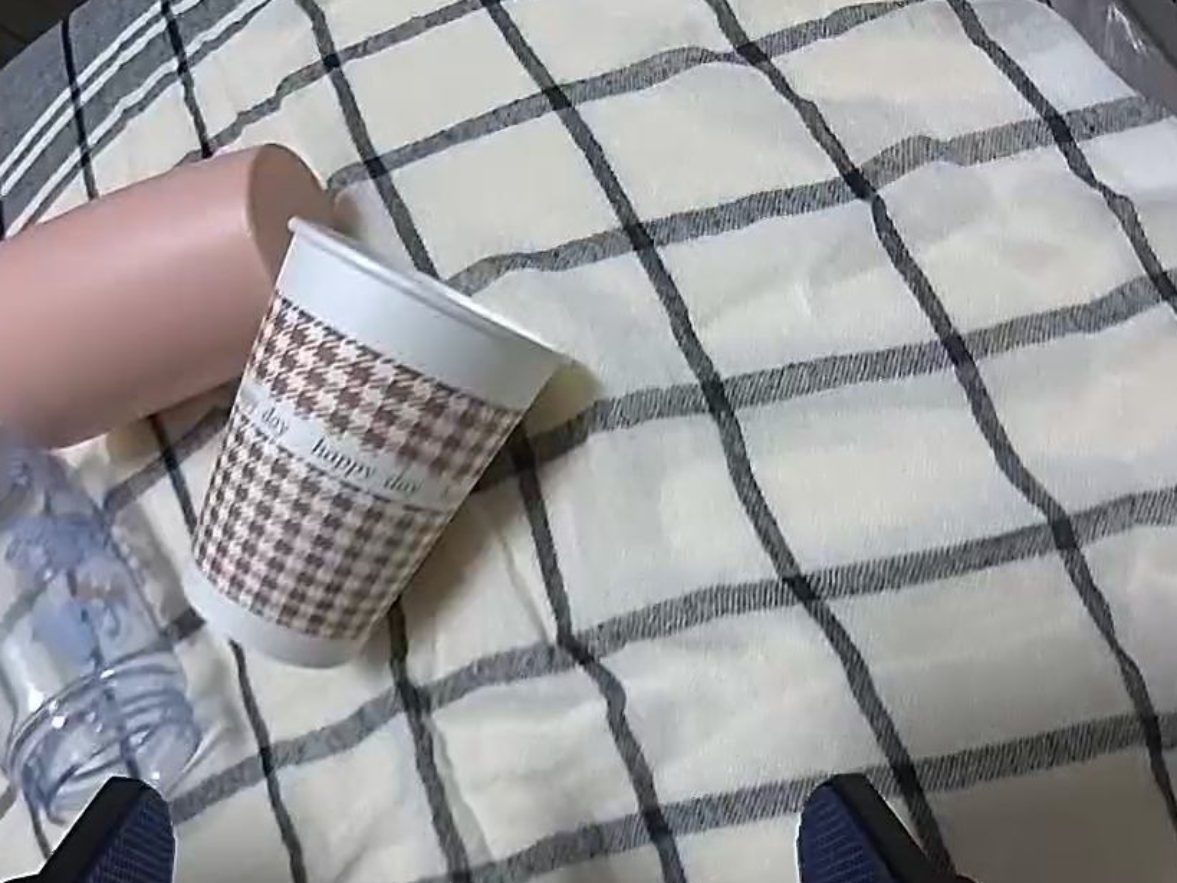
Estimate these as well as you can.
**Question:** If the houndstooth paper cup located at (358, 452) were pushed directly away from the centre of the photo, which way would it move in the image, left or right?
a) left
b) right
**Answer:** a

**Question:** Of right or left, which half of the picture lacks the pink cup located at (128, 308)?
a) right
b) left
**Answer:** a

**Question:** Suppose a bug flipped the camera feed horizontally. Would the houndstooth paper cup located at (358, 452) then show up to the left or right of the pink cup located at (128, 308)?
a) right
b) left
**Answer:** b

